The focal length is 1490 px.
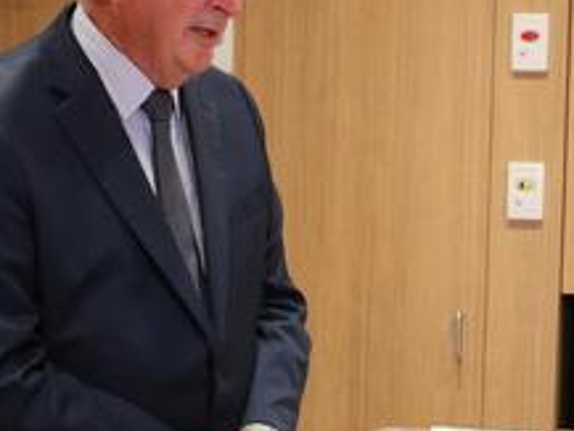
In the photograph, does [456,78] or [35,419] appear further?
[456,78]

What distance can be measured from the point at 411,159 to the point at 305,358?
125 cm

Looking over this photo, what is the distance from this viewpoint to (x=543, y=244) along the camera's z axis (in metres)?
3.34

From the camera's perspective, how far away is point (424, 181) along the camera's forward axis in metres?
3.41

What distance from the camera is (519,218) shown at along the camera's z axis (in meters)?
3.35

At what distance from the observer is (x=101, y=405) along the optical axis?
6.14ft

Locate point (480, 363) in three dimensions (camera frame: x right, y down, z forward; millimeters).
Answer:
(442, 338, 3386)

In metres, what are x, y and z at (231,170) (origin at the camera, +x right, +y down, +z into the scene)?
(-0.08, -0.06, 2.12)

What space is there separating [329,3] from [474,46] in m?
0.35

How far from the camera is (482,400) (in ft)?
11.1

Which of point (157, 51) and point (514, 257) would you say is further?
point (514, 257)

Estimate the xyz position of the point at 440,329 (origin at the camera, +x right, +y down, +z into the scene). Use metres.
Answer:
(0.35, 0.26, 3.41)

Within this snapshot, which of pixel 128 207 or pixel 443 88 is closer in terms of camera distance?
pixel 128 207

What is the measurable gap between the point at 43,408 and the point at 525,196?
5.72 feet

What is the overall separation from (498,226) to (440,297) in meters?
0.21

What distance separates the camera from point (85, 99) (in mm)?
1952

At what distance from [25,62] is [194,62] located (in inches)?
8.7

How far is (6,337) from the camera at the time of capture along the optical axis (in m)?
1.85

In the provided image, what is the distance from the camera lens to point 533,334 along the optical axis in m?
3.34

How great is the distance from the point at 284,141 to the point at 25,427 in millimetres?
1753

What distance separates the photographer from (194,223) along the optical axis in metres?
2.06
